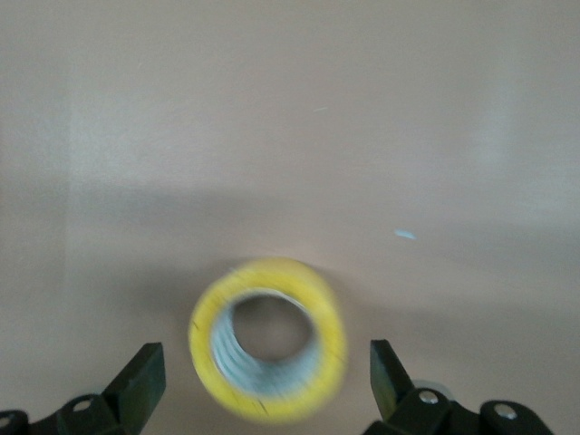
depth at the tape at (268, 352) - 29.6 cm.
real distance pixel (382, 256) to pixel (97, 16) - 30.9 cm.
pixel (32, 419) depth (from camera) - 31.8 cm.
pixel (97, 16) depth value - 29.1 cm.
